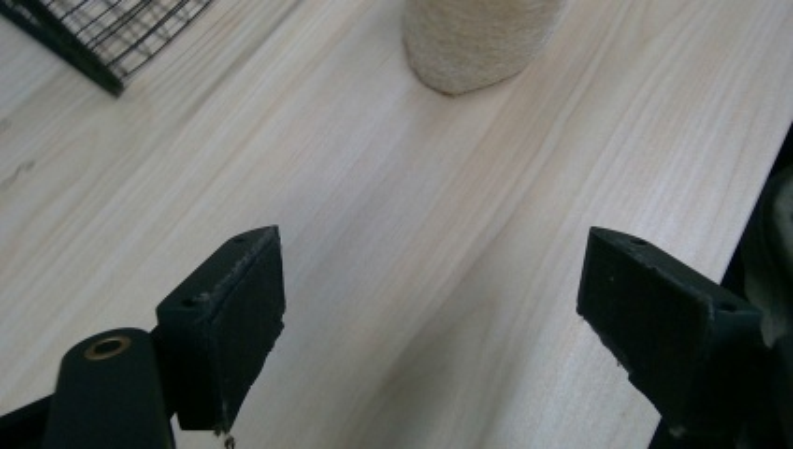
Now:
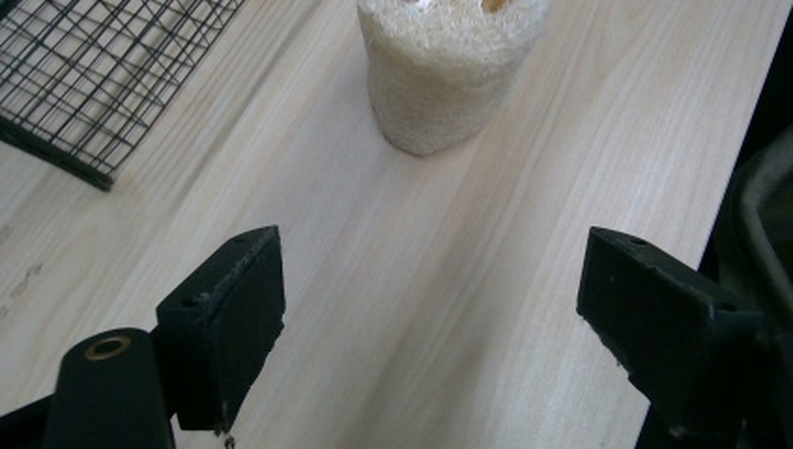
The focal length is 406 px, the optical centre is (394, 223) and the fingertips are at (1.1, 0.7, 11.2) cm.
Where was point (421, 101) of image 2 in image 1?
[462, 16]
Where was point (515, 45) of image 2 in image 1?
out of view
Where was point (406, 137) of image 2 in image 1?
[438, 70]
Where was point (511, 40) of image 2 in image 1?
out of view
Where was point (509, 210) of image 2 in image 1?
[538, 159]
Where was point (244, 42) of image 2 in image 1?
out of view
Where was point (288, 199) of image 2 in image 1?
[307, 123]
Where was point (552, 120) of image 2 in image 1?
[591, 76]
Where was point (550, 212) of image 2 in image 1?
[582, 165]
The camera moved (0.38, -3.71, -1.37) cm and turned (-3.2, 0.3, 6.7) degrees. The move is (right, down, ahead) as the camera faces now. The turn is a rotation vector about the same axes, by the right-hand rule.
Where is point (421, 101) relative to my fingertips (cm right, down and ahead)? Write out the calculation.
Same point in image 1: (462, 16)
Lens distortion: small
Corrected for the turn = (462, 16) rotated by (3.2, -0.3, -6.7) degrees = (435, -20)
Parallax in y = -20 - 101 = -121 px
Pixels from centre = -20 - 223 = -243 px
Depth = (focal length * move down - pixels from centre * move ahead) / parallax = (406 * (-3.71) - (-243) * (-1.37)) / (-121) = (-1506.26 - 332.91) / (-121) = -1839.17 / (-121) = 15.2 cm
Right of the camera = (x - centre x) * depth / focal length = (421 - 394) * 15.2 / 406 = 1.0 cm
Down from the camera = (y - centre y) * depth / focal length = (101 - 223) * 15.2 / 406 = -4.6 cm
From the fingertips = (right, down, depth) - fingertips = (1.0, -4.6, 15.2) - (1.1, 0.7, 11.2) = (-0.1, -5.3, 4.0) cm
If I closed now, would that point be between the fingertips? no
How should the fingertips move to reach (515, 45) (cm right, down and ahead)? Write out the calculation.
Same point in image 1: out of view, so can't triangulate
Depth by eye: about 12.1 cm
Right of the camera = (x - centre x) * depth / focal length = (515 - 394) * 12.1 / 406 = 3.6 cm
Down from the camera = (y - centre y) * depth / focal length = (45 - 223) * 12.1 / 406 = -5.3 cm
From the fingertips = (right, down, depth) - fingertips = (3.6, -5.3, 12.1) - (1.1, 0.7, 11.2) = (2.5, -6.0, 0.9) cm
If I closed now, would that point be between the fingertips? no
